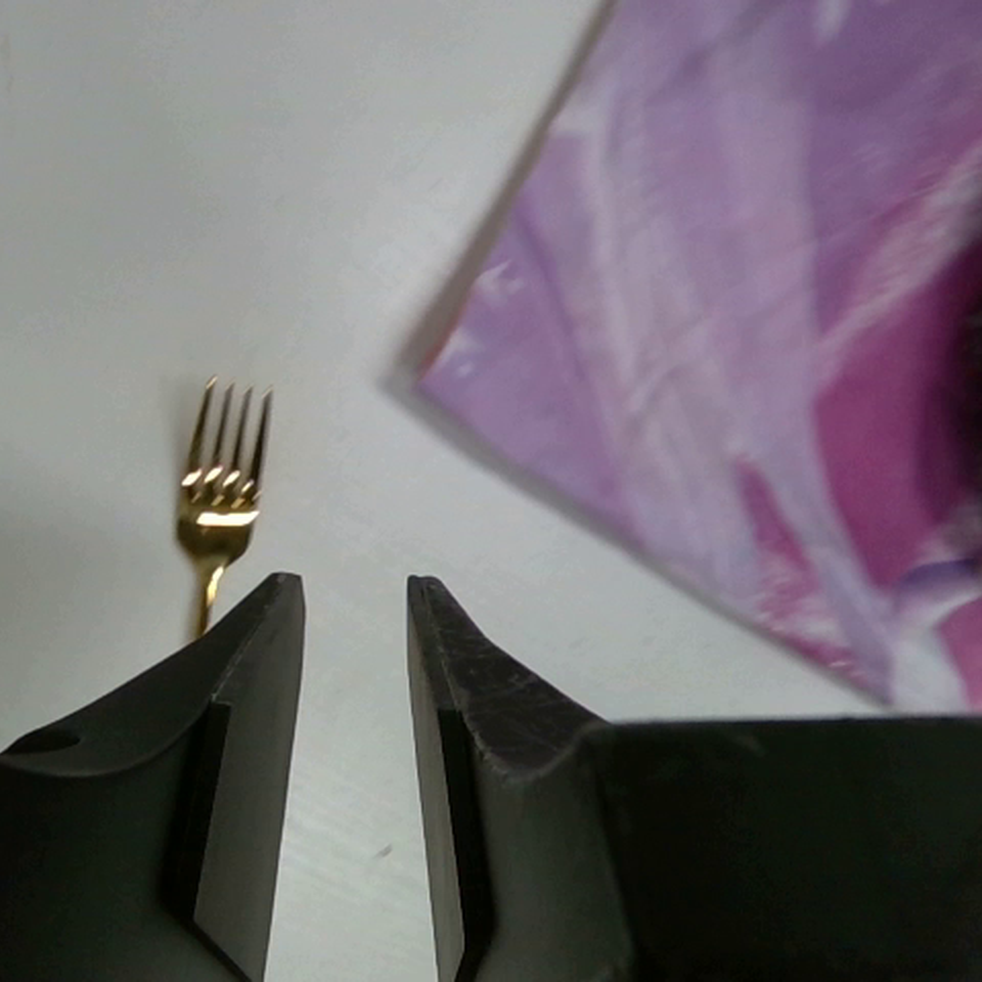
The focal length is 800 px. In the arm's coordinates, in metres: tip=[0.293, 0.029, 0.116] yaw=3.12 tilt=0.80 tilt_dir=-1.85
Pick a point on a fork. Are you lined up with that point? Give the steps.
Fork: pixel (219, 489)
Spot straight below the gripper: (277, 514)
Offset right in the picture ≈ -0.018 m
Offset up in the picture ≈ 0.009 m
Picture right, in the arm's axes = (cos(yaw), sin(yaw)) = (cos(3.12), sin(3.12)) = (-1.000, 0.022)
Picture up, in the arm's axes = (-sin(yaw), cos(yaw)) = (-0.022, -1.000)
Move = offset right · picture right + offset up · picture up = -0.018 · (-1.000, 0.022) + 0.009 · (-0.022, -1.000) = (0.018, -0.009) m
Goal = tip + move = (0.293, 0.029) + (0.018, -0.009) = (0.311, 0.020) m
Distance to move = √(0.018² + (-0.009)²) = 0.02012 m
Lined up (within 0.02 m)? 0.02012 ≥ 0.02, so no
